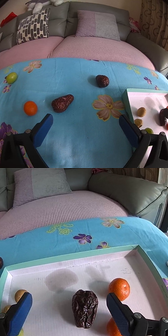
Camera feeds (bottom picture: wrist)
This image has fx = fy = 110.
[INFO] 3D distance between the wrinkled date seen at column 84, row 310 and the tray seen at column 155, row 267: 6.0 inches.
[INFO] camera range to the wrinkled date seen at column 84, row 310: 4.8 inches.
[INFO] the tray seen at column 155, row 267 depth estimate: 6.8 inches.
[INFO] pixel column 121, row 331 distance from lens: 2.7 inches.
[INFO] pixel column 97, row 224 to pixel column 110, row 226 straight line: 1.5 inches.
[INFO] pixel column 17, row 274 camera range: 7.5 inches.
